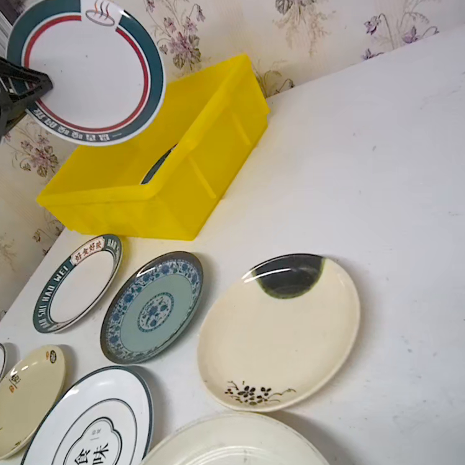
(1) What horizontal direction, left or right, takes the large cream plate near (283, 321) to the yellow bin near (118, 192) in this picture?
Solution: left
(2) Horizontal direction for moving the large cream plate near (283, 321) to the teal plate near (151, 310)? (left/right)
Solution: left
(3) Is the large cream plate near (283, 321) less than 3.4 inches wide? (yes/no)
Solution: no
